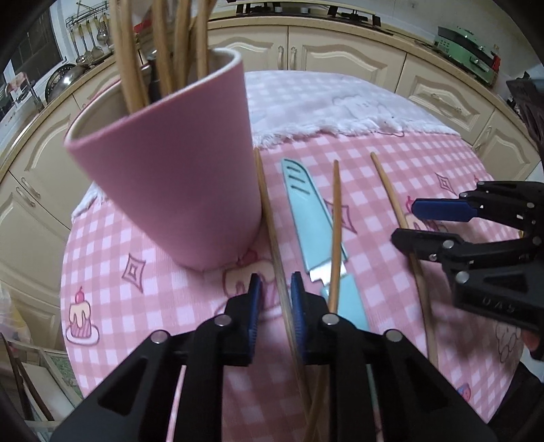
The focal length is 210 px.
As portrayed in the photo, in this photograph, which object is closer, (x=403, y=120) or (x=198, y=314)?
(x=198, y=314)

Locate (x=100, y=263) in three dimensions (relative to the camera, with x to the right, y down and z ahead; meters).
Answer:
(-0.149, 0.031, 0.132)

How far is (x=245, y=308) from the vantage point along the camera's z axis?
0.295ft

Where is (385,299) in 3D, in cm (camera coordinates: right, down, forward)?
(7.4, 4.8, 11.9)

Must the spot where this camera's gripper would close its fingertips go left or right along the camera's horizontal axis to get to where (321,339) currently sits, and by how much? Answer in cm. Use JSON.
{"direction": "right", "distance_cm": 1.8}

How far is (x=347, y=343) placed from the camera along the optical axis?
63 millimetres

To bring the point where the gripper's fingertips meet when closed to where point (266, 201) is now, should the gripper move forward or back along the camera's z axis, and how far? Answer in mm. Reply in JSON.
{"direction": "forward", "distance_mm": 25}

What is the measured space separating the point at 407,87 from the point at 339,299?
0.777m

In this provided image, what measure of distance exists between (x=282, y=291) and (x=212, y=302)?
4.5 centimetres

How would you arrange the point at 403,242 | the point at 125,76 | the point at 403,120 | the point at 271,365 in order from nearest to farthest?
the point at 125,76 → the point at 271,365 → the point at 403,242 → the point at 403,120

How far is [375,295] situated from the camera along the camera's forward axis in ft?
0.397

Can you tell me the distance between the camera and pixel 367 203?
0.155 m

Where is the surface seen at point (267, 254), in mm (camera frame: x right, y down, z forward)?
(-4, 18, 137)

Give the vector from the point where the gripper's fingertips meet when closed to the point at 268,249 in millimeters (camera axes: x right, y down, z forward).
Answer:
(-3, -20, 8)

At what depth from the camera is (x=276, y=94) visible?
0.776ft

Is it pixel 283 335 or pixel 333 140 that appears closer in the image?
pixel 283 335

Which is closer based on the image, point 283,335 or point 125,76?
point 125,76

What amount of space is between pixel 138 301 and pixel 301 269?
0.118 metres

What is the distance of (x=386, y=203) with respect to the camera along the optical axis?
155 mm

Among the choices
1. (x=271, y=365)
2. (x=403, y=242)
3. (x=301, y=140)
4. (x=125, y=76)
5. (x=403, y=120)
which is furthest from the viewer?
(x=403, y=120)

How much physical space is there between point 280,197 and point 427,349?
0.161 meters

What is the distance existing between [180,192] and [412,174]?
0.670 ft

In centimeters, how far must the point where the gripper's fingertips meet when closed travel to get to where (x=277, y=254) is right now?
1.8

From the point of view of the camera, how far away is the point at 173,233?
0.088 m

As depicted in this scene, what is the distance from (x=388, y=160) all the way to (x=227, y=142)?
0.175m

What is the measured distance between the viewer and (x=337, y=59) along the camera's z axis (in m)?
0.524

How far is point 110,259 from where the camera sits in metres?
0.134
